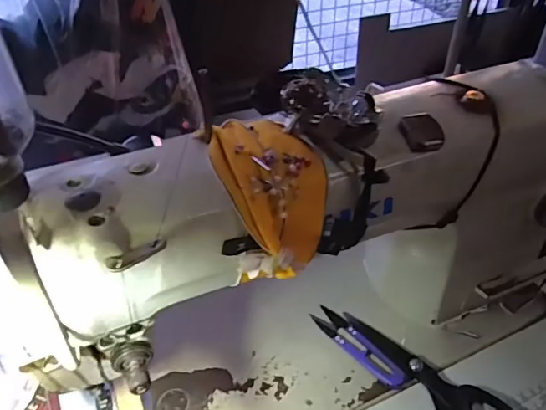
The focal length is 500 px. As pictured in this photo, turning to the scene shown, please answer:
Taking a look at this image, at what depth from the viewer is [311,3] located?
179.5 centimetres

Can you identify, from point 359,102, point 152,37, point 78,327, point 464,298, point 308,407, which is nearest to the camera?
point 78,327

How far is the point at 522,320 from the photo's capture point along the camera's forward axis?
0.459 meters

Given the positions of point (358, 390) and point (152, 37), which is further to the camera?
point (152, 37)

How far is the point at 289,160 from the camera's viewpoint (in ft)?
0.954

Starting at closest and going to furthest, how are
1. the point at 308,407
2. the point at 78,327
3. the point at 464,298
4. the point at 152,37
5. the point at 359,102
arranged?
the point at 78,327 → the point at 359,102 → the point at 308,407 → the point at 464,298 → the point at 152,37

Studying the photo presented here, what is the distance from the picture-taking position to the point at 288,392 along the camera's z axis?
414mm

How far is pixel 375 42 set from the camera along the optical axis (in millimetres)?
1956

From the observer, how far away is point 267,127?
1.033ft

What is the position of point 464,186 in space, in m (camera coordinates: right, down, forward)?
(0.133, -0.013, 0.335)

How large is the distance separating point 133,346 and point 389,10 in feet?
6.141

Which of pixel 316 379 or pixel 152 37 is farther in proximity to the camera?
pixel 152 37

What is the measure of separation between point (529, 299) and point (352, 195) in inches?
11.26

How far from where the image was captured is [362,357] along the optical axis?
43.2cm

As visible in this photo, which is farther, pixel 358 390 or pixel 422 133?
pixel 358 390

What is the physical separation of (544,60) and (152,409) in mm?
643

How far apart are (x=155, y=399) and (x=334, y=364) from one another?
0.497 ft

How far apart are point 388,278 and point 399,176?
0.186m

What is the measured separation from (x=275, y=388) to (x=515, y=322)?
23.6 centimetres

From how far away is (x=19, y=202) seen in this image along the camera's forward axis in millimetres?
261

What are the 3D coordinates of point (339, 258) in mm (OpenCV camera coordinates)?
(69, 55, 507)

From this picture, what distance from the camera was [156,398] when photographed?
41.1 cm

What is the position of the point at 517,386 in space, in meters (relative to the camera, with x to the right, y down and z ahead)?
(0.211, 0.157, 0.414)
